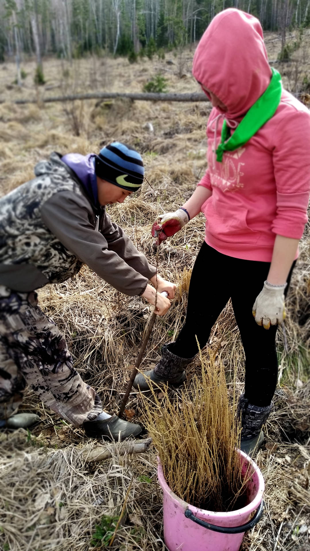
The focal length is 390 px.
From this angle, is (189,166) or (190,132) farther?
(190,132)

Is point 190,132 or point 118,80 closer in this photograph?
point 190,132

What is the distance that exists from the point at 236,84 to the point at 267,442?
181 centimetres

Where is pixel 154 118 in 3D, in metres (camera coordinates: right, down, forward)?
(-0.01, -3.24, 8.06)

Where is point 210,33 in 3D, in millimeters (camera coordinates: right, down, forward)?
(169, -740, 1192)

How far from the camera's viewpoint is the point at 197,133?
21.4 feet

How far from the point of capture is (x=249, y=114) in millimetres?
1233

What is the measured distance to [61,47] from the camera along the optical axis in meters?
11.8

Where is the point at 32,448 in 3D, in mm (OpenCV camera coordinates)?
(-440, 621, 1403)

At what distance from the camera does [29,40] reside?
14.1 m

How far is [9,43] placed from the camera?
15180 mm

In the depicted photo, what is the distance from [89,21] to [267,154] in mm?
8585

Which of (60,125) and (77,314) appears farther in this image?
(60,125)

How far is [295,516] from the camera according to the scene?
72.1 inches

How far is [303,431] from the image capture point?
7.33 ft

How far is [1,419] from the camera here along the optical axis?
1.38 metres

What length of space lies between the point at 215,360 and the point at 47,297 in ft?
4.00

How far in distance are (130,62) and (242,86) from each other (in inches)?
275

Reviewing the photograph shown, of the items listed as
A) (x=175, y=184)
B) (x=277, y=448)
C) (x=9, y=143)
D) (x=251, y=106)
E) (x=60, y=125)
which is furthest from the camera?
(x=60, y=125)

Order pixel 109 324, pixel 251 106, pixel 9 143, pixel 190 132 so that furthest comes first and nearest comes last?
pixel 9 143 → pixel 190 132 → pixel 109 324 → pixel 251 106

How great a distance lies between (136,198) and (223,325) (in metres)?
1.53

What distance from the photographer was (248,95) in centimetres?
121

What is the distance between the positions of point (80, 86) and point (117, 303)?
1001 centimetres
